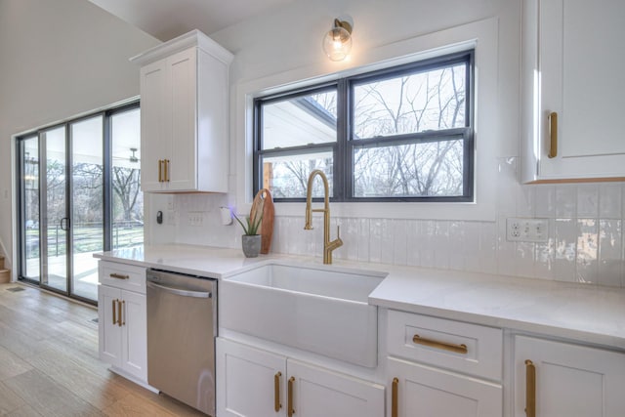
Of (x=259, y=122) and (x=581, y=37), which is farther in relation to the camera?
(x=259, y=122)

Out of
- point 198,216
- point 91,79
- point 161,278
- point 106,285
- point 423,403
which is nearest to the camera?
point 423,403

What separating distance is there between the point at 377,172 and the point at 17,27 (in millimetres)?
5725

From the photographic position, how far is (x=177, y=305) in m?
1.58

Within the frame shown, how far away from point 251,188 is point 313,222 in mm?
620

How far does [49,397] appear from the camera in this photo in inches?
69.8

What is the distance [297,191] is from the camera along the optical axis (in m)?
2.12

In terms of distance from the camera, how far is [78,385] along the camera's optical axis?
1.90 metres

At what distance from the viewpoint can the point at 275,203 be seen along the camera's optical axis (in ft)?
6.88

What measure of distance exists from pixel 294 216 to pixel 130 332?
1.28 metres

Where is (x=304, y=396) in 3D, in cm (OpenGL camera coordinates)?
(-4, -80, -123)

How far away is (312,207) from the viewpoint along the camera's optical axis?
200 centimetres

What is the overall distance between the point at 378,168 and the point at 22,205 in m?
5.23

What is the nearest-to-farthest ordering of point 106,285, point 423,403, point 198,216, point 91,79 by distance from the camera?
point 423,403, point 106,285, point 198,216, point 91,79

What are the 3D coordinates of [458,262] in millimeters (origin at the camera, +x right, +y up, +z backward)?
(765, -281, -1511)

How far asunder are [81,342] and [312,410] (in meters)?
2.36

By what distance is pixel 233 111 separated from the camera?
2.26 m

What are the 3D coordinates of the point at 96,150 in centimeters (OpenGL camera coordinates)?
(-246, 66, -328)

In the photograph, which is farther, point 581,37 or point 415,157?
point 415,157

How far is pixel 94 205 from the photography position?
3.30 meters

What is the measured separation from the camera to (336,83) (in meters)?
1.93

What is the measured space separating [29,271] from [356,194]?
16.8 feet

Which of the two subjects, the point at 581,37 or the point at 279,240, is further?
the point at 279,240
